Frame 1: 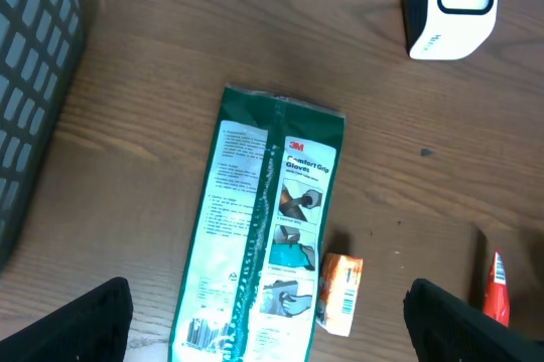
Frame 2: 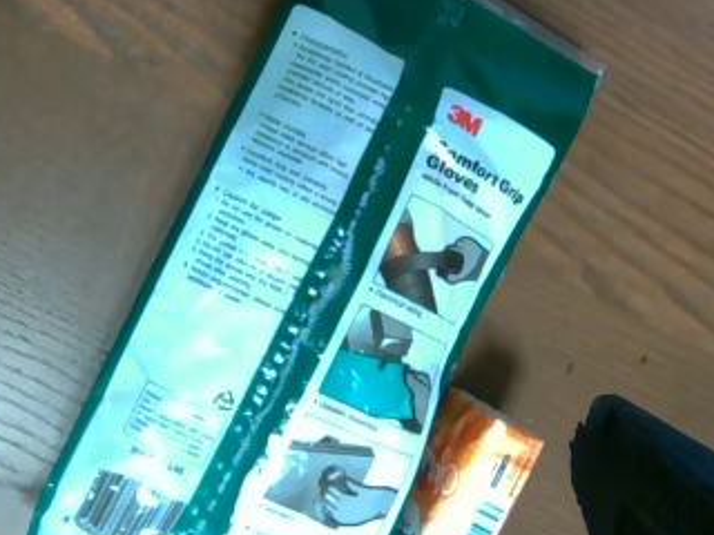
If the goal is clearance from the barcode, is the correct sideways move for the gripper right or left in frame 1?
left
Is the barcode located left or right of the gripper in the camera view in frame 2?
left
